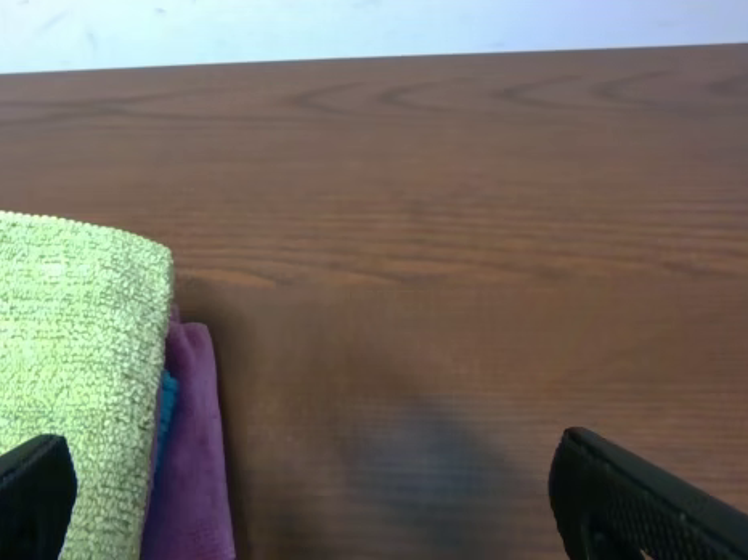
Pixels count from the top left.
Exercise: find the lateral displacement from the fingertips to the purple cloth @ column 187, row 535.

Estimate: 1.7 inches left.

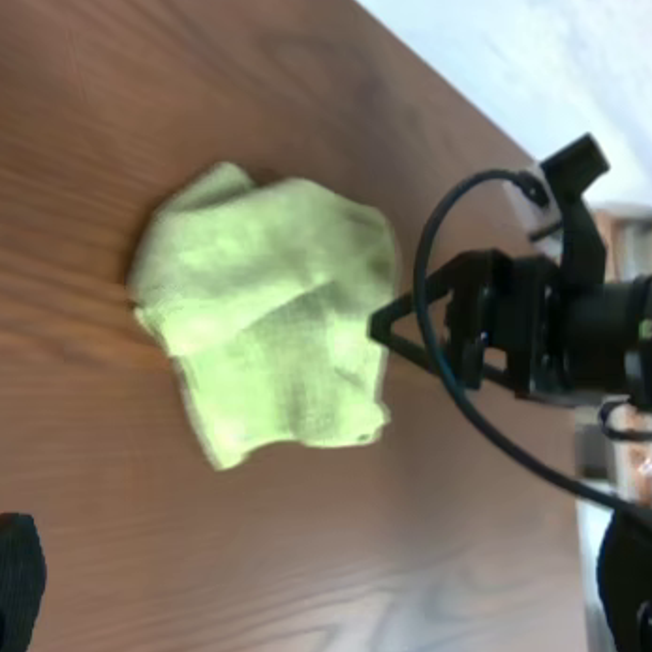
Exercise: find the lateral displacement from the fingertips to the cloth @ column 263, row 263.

Estimate: 1.0 inches left.

